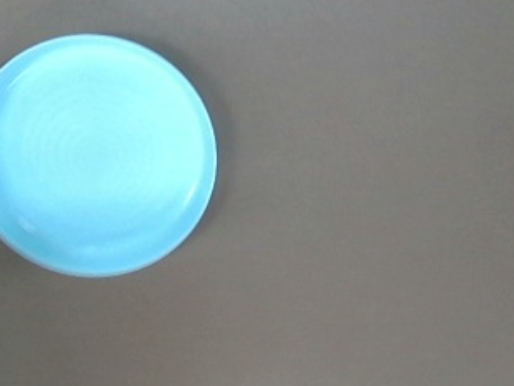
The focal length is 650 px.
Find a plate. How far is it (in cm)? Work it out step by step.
Pixel: (91, 140)
Endpoints: (90, 36), (90, 276)
Span in the image = 276 − 36 = 240 px
Real span ≈ 18.6 cm
Distance from the camera = focal length × real span ÷ span in the image = 650 × 18.6 ÷ 240 = 50.4 cm
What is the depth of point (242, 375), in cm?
57.9
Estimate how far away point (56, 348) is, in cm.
55.0
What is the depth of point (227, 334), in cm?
56.6
